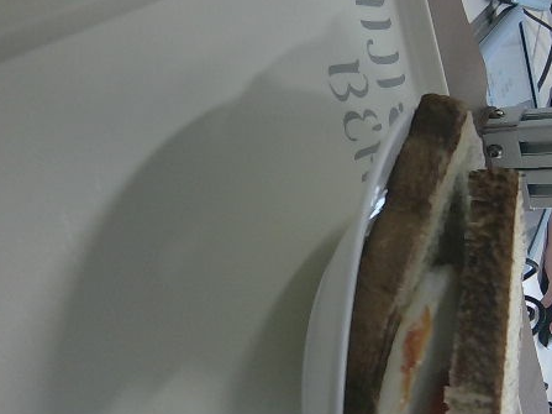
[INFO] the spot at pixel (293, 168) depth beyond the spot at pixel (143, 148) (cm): 5
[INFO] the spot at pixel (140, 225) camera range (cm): 16
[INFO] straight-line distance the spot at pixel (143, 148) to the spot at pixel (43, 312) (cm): 5
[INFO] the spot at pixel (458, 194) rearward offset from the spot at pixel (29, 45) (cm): 5
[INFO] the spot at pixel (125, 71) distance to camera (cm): 15
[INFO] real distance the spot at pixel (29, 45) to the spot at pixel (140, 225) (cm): 5
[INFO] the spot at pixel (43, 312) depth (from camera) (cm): 14
